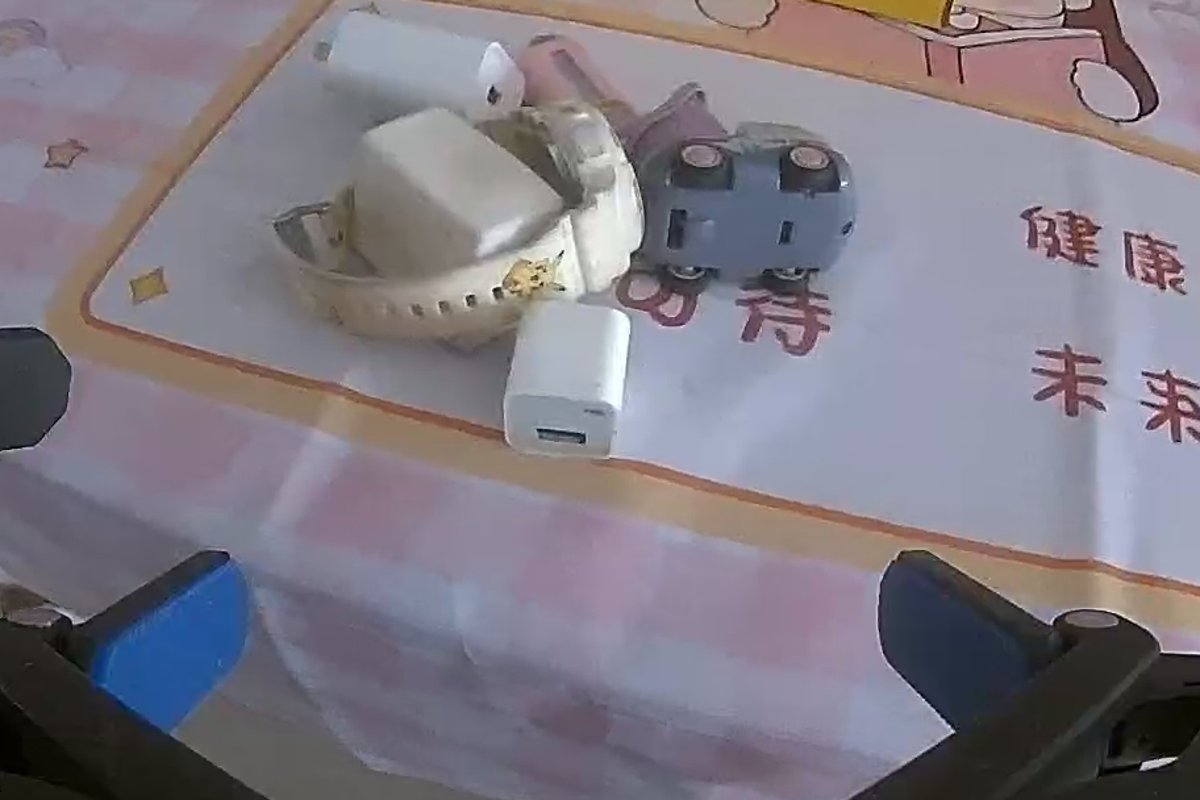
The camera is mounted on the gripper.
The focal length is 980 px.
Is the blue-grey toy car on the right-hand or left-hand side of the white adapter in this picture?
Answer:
Right
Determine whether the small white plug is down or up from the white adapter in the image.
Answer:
Down
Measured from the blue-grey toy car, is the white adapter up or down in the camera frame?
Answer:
Up
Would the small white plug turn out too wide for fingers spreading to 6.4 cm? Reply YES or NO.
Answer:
NO
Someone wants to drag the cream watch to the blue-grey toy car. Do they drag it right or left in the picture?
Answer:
Right
